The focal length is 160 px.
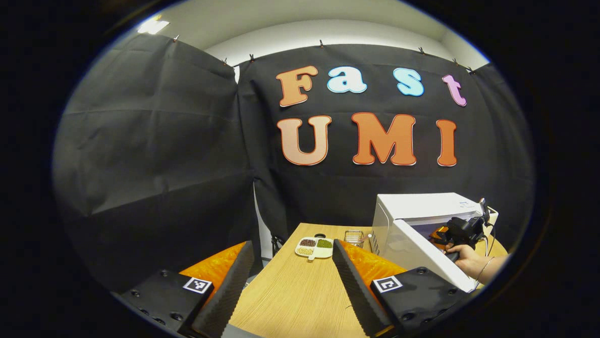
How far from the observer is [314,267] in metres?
0.489

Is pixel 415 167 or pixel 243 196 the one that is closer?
pixel 415 167

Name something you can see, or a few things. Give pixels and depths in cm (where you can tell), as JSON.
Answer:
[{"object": "wooden counter", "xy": [290, 298]}, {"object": "small divided dish", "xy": [314, 246], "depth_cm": 61.2}, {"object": "clear glass container", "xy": [353, 237]}, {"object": "microwave oven", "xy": [422, 208], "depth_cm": 39.8}]

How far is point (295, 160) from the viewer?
96.0 cm

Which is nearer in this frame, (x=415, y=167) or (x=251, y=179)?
(x=415, y=167)

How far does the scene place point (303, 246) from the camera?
2.025 ft

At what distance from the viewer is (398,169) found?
0.766 m

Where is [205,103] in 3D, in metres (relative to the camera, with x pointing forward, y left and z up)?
(0.757, 0.547, 0.447)

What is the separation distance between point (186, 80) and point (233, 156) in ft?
2.083

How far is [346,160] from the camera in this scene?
0.854m

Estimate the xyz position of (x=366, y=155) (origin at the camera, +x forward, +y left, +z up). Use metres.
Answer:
(0.814, -0.358, 0.082)

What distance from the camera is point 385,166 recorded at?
78.7 centimetres

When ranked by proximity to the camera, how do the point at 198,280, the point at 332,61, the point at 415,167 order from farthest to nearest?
the point at 332,61 > the point at 415,167 > the point at 198,280

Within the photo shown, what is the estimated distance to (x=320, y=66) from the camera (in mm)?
854

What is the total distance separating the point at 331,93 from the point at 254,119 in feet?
1.801

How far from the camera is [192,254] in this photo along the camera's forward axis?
0.511 m

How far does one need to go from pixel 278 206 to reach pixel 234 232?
38.1cm

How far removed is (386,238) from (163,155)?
35.31 inches
